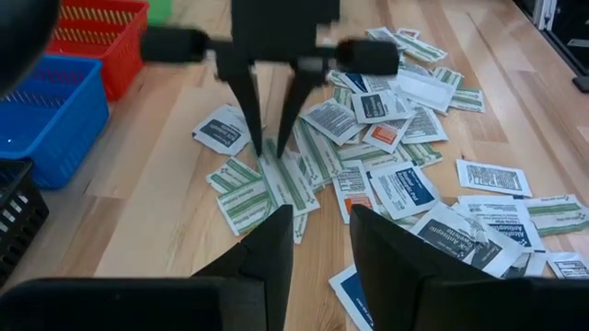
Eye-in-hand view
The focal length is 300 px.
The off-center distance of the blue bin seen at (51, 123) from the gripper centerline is 18.5 centimeters to the left.
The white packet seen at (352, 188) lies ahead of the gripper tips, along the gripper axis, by 14.0 centimeters.
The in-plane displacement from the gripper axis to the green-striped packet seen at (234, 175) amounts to 6.5 centimeters to the left and 3.9 centimeters down.
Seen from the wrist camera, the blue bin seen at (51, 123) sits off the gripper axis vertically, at 1.4 centimeters up.
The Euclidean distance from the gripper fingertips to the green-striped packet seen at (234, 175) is 16.5 centimeters.
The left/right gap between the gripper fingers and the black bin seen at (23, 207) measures 19.3 centimeters to the left.
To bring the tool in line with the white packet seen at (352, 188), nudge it right.
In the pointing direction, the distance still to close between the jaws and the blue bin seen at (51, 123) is 11.1 centimeters.
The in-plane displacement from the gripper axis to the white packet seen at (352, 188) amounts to 3.8 centimeters to the right and 5.0 centimeters down.
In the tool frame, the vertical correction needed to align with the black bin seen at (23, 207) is 3.6 centimeters down.
